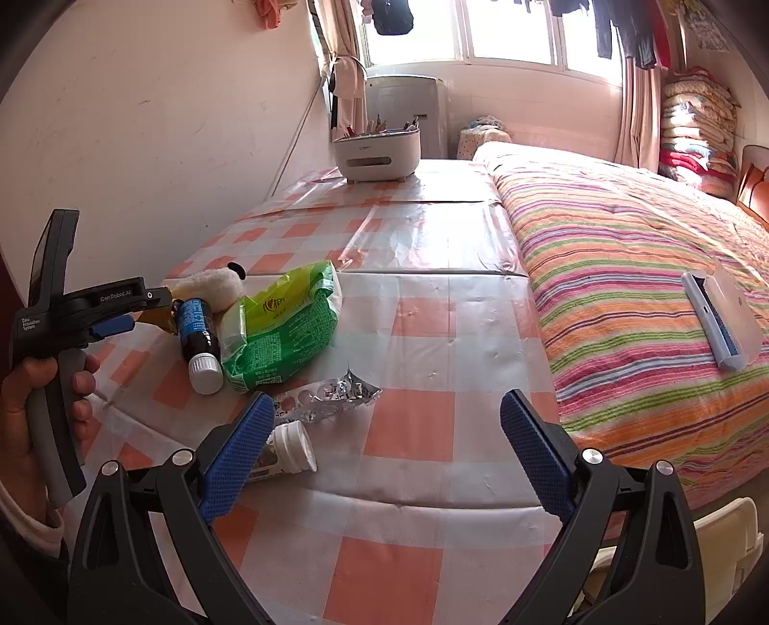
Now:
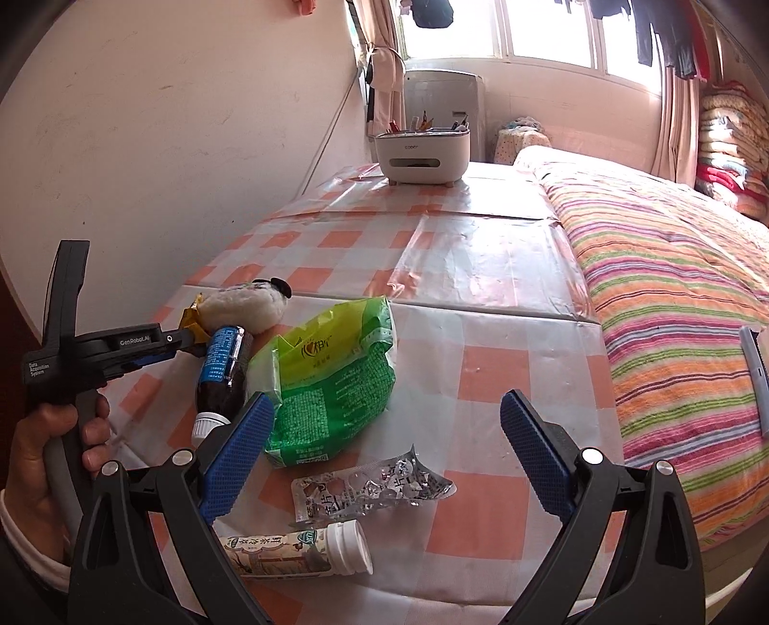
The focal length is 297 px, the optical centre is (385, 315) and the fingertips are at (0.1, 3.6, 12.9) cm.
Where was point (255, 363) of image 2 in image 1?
[227, 317]
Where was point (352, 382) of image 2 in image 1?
[302, 322]
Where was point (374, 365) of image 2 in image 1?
[318, 306]
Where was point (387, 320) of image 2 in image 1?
[329, 275]
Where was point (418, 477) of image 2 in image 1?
[355, 391]
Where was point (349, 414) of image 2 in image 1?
[298, 344]
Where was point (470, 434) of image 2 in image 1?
[401, 361]
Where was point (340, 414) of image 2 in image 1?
[291, 345]
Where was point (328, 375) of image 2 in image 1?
[284, 321]
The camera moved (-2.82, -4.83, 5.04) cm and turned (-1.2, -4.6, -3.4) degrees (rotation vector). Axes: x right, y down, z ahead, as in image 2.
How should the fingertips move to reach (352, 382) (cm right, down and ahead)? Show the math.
In image 1: (302, 322)
Lens distortion: small
Without the rotation = (302, 322) rotated by (1.2, 4.6, 3.4) degrees = (327, 312)
Parallax in y = 312 - 382 = -70 px
Pixels from centre = 312 - 315 = -3 px
Depth = (focal length * move down - pixels from centre * move ahead) / parallax = (297 * (-4.83) - (-3) * 5.04) / (-70) = (-1434.51 - (-15.12)) / (-70) = -1419.39 / (-70) = 20.3 cm
Right of the camera = (x - centre x) * depth / focal length = (352 - 385) * 20.3 / 297 = -2.3 cm
Down from the camera = (y - centre y) * depth / focal length = (382 - 315) * 20.3 / 297 = 4.6 cm
Offset = (right, down, depth) - fingertips = (-2.3, 4.6, 20.3) - (0.1, 3.6, 12.9) = (-2.4, 1.0, 7.4) cm
Would the fingertips close on that exact spot? no
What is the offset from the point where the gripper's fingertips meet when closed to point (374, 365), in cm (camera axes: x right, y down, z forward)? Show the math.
In image 1: (318, 306)
Lens distortion: small
Without the rotation = (318, 306) rotated by (1.2, 4.6, 3.4) degrees = (343, 297)
Parallax in y = 297 - 365 = -68 px
Pixels from centre = 297 - 315 = -18 px
Depth = (focal length * move down - pixels from centre * move ahead) / parallax = (297 * (-4.83) - (-18) * 5.04) / (-68) = (-1434.51 - (-90.72)) / (-68) = -1343.79 / (-68) = 19.8 cm
Right of the camera = (x - centre x) * depth / focal length = (374 - 385) * 19.8 / 297 = -0.7 cm
Down from the camera = (y - centre y) * depth / focal length = (365 - 315) * 19.8 / 297 = 3.3 cm
Offset = (right, down, depth) - fingertips = (-0.7, 3.3, 19.8) - (0.1, 3.6, 12.9) = (-0.8, -0.3, 6.9) cm
Would the fingertips close on that exact spot? no
